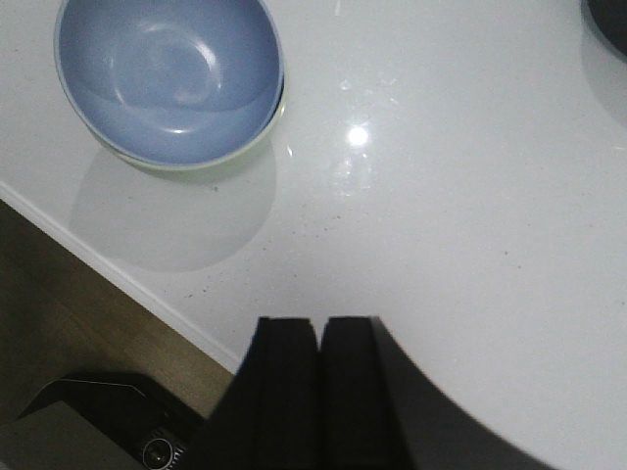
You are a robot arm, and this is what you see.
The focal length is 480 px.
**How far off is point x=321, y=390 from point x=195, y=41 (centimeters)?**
31.7

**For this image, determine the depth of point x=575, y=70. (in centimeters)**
39.9

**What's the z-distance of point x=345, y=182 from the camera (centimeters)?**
35.4

